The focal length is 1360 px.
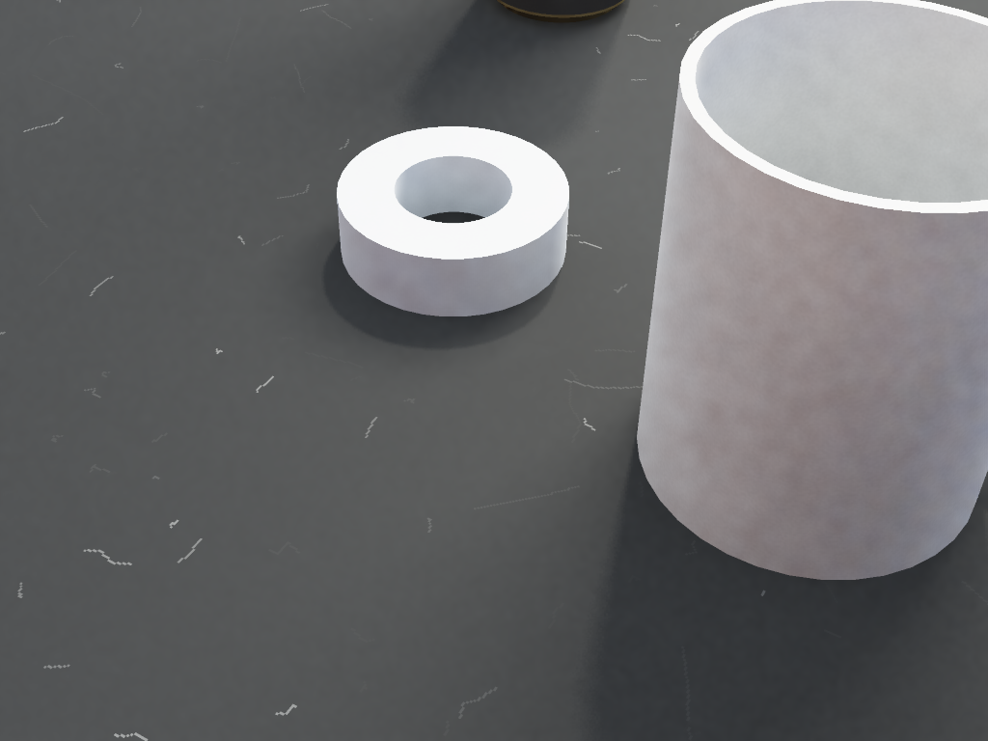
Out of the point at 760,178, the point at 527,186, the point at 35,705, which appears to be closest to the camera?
the point at 760,178

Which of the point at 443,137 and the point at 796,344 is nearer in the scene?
the point at 796,344

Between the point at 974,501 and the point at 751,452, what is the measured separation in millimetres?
60

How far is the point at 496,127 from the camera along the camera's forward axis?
0.426 meters

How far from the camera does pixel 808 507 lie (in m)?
0.279

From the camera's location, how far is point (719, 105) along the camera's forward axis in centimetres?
28.9

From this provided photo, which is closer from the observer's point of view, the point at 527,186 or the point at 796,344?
the point at 796,344

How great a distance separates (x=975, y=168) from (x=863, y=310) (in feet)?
0.237

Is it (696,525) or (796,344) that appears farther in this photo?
(696,525)

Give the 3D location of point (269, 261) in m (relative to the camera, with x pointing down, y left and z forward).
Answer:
(-0.030, 0.062, 0.373)

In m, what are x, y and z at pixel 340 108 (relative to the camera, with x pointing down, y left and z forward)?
(-0.083, 0.049, 0.433)

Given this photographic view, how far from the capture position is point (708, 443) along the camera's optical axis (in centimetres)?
28.4

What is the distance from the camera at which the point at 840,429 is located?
0.865 ft

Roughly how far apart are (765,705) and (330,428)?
0.121 meters

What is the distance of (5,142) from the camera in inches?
16.38

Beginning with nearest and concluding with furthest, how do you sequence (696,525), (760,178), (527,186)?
1. (760,178)
2. (696,525)
3. (527,186)

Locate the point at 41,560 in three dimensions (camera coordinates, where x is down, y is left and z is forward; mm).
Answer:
(41, 98, 294)

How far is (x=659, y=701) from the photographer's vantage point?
26.9 cm

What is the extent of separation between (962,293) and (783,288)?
3.1 centimetres

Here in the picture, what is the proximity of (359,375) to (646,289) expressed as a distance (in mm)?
83

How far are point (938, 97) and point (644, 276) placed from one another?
0.330 feet

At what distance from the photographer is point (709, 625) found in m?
0.283

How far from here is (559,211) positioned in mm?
360
